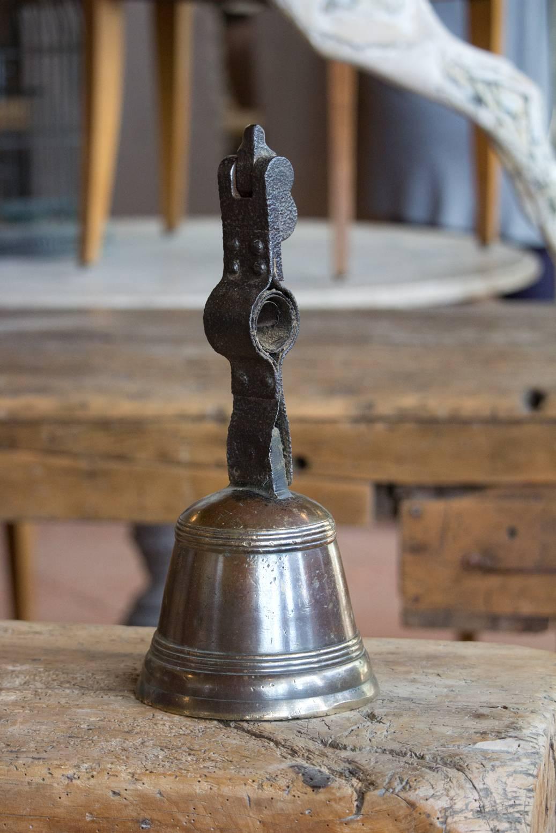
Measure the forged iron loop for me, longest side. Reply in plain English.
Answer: Approximately 6.6 in.
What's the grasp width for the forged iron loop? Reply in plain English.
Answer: Around 1.6 in, I'd say.
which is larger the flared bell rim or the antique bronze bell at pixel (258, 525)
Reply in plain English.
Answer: Larger one: the antique bronze bell.
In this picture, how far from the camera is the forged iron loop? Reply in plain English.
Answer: It's roughly 31.3 in from the lens.
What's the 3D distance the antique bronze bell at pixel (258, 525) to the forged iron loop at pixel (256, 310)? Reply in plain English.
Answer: The distance is about 3.9 in.
